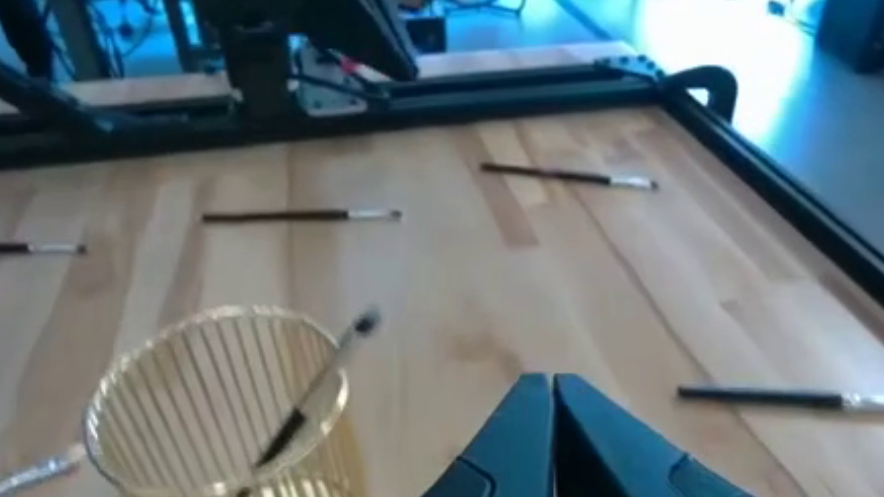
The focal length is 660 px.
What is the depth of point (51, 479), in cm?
29.7
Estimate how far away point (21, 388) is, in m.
0.34
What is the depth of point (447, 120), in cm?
59.3
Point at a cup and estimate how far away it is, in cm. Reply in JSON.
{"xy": [199, 394], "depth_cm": 23.8}
